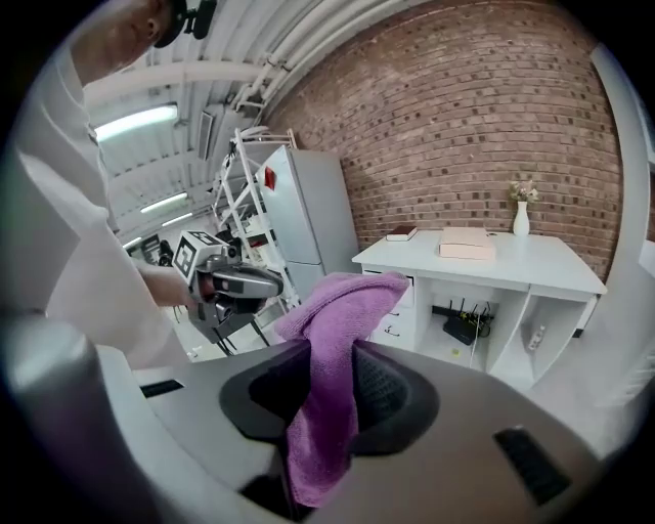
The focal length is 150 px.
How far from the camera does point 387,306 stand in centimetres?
11.1

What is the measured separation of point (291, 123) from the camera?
1217mm

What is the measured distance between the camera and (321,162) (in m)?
1.062

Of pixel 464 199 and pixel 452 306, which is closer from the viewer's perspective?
pixel 464 199

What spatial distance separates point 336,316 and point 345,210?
1.273 meters

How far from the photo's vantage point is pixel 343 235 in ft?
4.232

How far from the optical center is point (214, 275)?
199 millimetres

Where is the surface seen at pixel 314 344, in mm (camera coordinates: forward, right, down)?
(97, -10, 55)

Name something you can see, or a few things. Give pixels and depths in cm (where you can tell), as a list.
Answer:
- cloth (333, 339): 9.7 cm
- small vase (522, 218)

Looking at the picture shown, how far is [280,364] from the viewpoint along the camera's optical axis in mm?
73

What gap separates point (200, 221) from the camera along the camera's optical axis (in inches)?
141.21

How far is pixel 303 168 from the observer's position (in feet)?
3.196

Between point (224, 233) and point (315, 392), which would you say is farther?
point (224, 233)

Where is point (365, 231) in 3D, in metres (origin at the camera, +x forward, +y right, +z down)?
(1.194, 0.292, -0.255)

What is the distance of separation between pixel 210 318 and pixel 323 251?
98.9cm

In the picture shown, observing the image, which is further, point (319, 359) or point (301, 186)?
point (301, 186)

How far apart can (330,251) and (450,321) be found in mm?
1148

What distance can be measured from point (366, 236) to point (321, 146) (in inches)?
33.95
